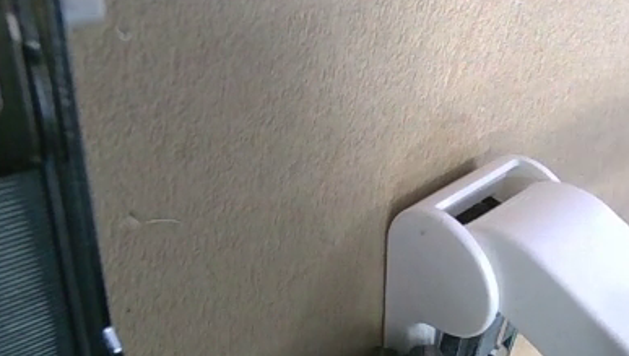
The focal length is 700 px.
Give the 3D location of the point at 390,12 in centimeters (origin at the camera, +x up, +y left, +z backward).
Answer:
(2.4, -1.2, -10.6)

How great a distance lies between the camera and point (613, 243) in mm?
110

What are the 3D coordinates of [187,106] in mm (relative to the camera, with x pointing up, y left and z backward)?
(9, 15, -91)

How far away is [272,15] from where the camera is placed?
0.306 ft

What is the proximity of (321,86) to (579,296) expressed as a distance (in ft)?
0.164

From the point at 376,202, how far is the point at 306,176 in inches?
0.75

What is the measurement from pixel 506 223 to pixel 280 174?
3.8 centimetres

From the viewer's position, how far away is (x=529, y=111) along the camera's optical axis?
144 mm

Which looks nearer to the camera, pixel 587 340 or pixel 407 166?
pixel 587 340

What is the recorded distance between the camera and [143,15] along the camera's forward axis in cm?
8.3

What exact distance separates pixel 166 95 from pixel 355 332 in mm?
69

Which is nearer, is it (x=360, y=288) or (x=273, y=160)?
(x=273, y=160)

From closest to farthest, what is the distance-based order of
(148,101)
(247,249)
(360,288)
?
1. (148,101)
2. (247,249)
3. (360,288)

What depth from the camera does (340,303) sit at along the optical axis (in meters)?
0.131

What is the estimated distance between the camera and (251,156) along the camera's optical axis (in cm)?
10.2

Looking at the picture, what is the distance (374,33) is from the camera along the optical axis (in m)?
0.106

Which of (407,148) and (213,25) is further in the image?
(407,148)

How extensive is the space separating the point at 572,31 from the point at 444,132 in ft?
0.130

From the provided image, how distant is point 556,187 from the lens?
0.392 feet

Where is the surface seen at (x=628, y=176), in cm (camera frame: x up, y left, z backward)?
(0.1, -9.4, -19.7)

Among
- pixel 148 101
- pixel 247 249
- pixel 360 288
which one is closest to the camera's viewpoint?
pixel 148 101

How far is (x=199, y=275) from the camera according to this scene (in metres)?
0.105

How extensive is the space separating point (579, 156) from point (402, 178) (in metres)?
0.068
